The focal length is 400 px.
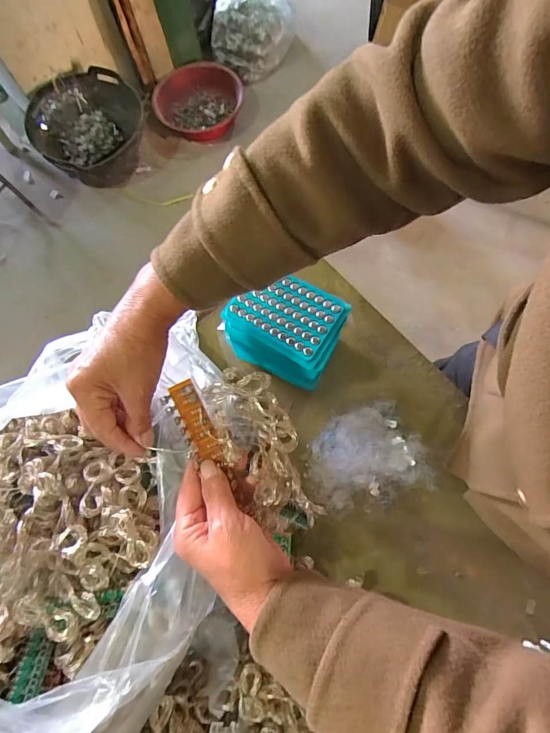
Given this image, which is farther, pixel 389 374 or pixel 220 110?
pixel 220 110

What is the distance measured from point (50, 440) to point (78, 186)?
1562mm

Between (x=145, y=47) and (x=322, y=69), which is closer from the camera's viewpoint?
(x=145, y=47)

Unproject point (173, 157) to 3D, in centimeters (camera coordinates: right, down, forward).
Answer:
(-41.2, -85.4, 161.2)

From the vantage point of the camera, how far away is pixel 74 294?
1504 mm

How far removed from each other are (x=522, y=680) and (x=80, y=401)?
33.1 cm

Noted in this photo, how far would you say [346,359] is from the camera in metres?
0.593

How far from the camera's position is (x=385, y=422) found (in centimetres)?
55.7

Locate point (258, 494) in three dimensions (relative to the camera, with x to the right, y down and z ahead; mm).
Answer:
(-14, 108, 335)

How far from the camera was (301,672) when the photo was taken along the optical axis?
0.249 m

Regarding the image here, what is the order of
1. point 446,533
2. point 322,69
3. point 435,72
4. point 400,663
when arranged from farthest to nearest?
point 322,69
point 446,533
point 400,663
point 435,72

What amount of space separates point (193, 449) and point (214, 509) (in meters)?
0.057

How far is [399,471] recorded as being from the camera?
0.528 meters

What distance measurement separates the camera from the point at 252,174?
0.885ft

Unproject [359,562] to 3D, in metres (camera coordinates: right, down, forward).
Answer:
(0.107, 0.249, 0.502)

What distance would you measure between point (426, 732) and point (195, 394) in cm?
25.5

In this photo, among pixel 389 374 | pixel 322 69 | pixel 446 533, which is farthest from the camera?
pixel 322 69

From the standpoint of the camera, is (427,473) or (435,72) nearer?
(435,72)

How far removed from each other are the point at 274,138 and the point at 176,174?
1.537 meters

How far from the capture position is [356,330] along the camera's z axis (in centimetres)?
60.6

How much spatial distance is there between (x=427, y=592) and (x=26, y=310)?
1.541m

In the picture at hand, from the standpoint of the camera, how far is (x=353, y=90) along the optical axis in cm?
25.1

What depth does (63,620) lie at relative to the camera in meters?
0.320
